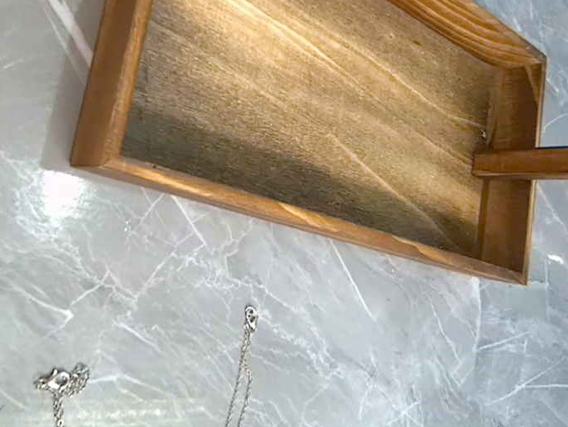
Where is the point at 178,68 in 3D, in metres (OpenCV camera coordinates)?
(-0.050, -0.064, 0.255)

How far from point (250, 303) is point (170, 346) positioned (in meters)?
0.047

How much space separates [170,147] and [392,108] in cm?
15.6

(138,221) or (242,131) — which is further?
(242,131)

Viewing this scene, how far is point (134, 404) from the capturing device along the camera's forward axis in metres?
0.251

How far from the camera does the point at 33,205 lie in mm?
219

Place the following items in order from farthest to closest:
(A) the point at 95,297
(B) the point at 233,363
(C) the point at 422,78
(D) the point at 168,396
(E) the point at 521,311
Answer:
(E) the point at 521,311, (C) the point at 422,78, (B) the point at 233,363, (D) the point at 168,396, (A) the point at 95,297

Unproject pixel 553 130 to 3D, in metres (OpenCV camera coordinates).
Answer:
(0.224, -0.067, 0.482)

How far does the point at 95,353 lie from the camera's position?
0.239 metres

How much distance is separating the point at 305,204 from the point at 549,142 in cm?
27.4

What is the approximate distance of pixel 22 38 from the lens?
21.2 centimetres

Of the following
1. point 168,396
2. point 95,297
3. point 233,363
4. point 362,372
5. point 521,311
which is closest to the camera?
point 95,297

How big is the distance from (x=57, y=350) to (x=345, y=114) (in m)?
0.191

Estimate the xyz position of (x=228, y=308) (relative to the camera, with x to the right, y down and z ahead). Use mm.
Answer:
(-29, 43, 281)

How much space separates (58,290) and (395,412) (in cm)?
22.6

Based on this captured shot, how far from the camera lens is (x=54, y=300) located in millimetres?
227

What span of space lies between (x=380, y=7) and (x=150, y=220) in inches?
7.52

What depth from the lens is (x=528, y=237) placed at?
0.383 metres

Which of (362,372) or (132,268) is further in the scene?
(362,372)

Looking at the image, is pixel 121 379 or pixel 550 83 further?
pixel 550 83

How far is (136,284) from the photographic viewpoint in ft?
0.816

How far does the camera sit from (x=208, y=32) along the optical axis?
0.865ft

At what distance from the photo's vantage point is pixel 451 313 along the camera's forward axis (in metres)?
0.396
